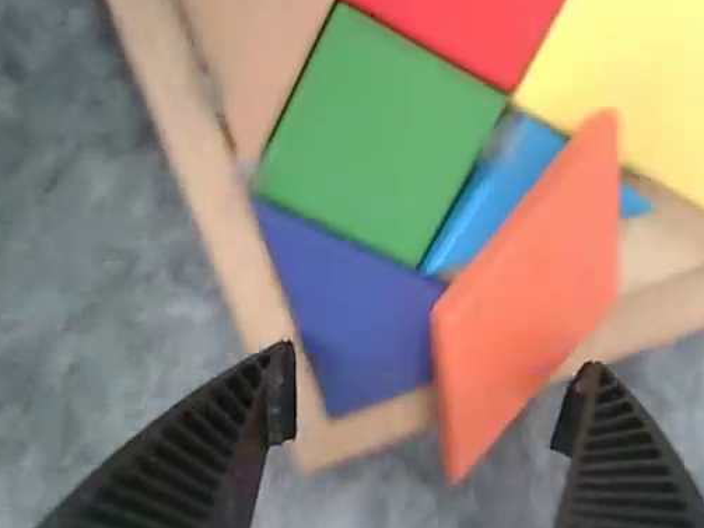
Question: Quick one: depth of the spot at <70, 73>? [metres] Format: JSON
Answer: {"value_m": 0.114}

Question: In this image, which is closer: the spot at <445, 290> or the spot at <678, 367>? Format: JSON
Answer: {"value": "spot at <445, 290>"}

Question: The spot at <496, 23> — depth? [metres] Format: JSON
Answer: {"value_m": 0.114}

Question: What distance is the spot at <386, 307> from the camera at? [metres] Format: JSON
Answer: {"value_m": 0.126}

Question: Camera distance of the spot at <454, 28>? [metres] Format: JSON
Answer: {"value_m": 0.113}

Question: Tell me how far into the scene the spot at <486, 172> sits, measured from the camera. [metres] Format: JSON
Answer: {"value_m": 0.122}

